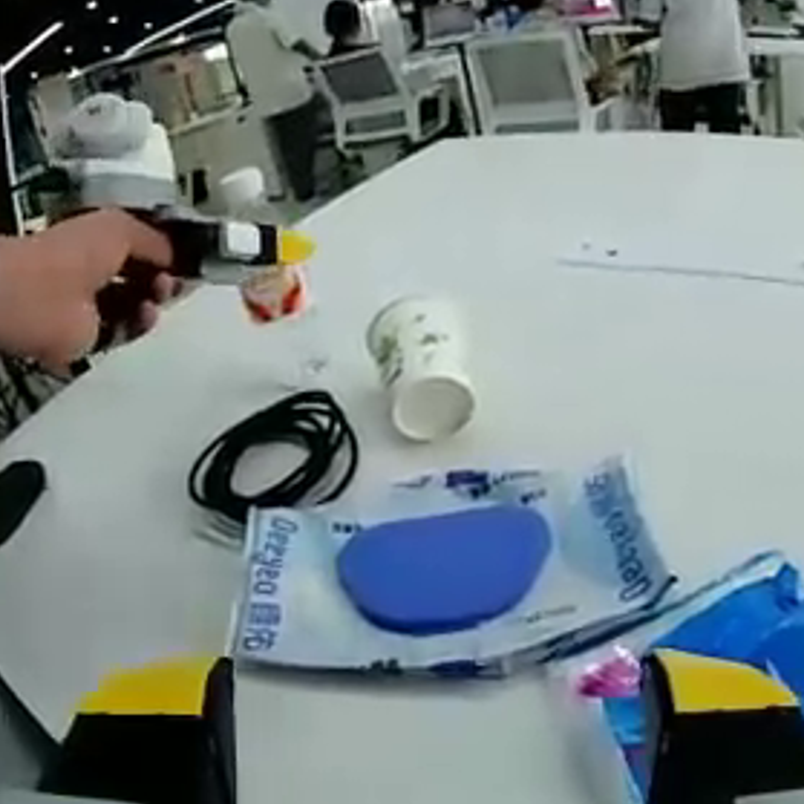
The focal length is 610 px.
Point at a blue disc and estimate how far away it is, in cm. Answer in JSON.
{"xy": [425, 574], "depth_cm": 29.0}
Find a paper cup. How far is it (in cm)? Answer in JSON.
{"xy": [416, 335], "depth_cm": 38.6}
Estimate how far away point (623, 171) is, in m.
0.800
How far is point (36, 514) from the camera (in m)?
0.415
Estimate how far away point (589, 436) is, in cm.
36.3
